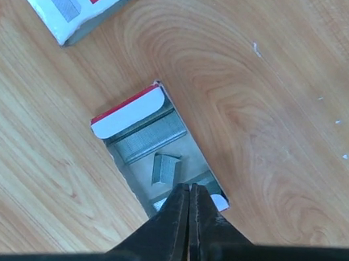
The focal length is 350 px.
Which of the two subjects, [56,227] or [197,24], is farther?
[56,227]

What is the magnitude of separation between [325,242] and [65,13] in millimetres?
169

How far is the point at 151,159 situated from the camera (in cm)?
17.1

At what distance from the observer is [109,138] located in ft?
0.549

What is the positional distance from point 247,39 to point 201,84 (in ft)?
0.096

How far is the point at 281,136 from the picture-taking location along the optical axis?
0.167 m

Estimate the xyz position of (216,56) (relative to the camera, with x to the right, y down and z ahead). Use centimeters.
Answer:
(2.0, -3.4, 16.2)

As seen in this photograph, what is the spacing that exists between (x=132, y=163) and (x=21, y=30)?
82mm

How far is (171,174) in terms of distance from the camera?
170 mm

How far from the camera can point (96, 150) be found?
17.7cm

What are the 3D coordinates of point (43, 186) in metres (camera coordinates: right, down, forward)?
(-0.069, 0.030, 0.184)

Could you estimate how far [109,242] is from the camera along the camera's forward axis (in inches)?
7.37

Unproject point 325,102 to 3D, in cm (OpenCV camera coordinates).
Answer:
(7.2, -1.3, 16.1)

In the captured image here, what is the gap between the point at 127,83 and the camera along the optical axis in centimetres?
16.8

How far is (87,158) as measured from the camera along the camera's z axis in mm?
178

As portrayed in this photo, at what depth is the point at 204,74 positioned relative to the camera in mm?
164

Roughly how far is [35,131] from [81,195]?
40 mm

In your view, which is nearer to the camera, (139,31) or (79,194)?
(139,31)

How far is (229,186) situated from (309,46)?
7.6 cm

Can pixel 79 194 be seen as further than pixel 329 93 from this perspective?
Yes

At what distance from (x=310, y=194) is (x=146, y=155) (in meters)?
0.085
